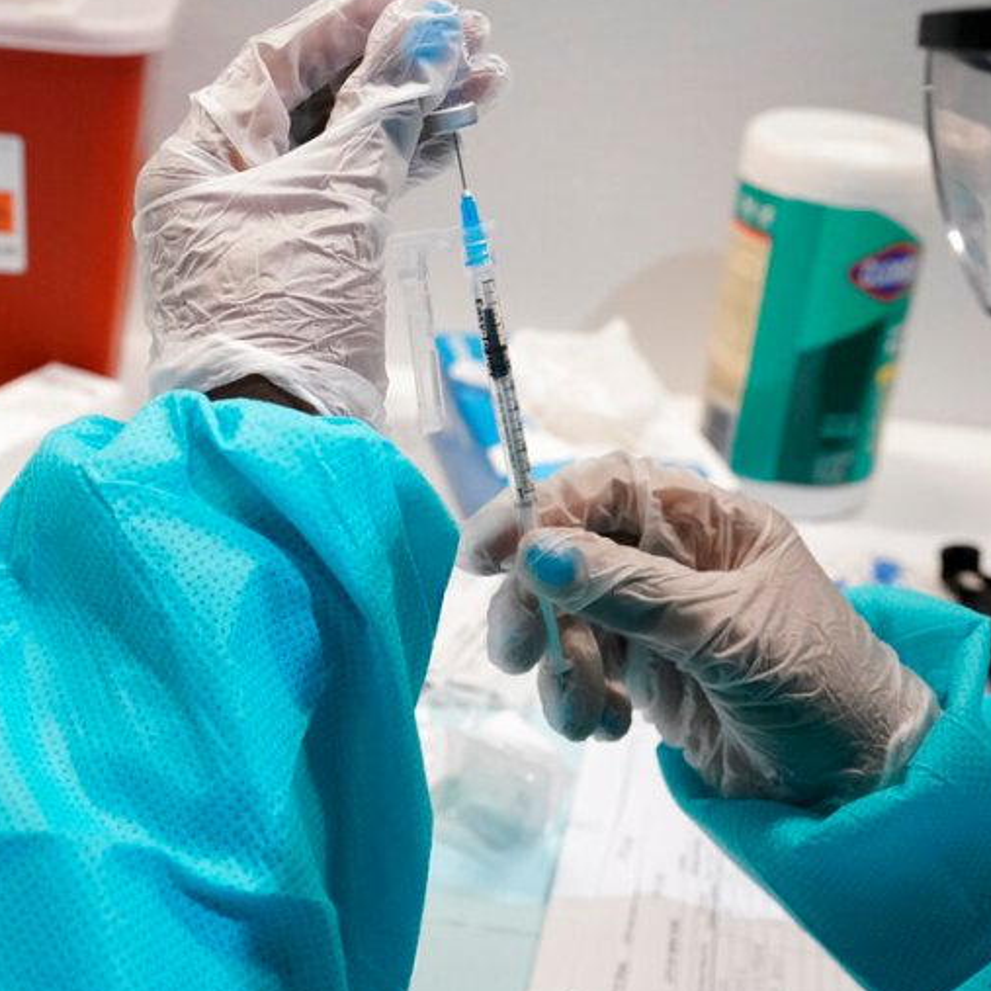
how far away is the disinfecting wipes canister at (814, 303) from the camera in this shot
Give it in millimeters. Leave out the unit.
1134
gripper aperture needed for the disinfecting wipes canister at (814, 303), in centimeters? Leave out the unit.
8.7
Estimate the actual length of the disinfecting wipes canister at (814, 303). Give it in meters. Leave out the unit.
0.194
